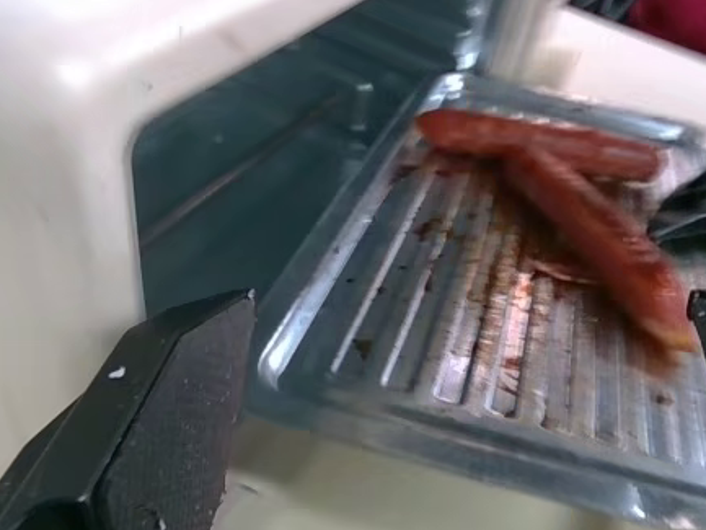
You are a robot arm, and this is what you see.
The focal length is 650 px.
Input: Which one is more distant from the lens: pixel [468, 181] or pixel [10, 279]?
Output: pixel [468, 181]
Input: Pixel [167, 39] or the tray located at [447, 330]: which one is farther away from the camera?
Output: tray located at [447, 330]
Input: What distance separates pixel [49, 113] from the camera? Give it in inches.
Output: 3.0
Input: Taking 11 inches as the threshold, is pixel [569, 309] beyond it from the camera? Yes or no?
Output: No.
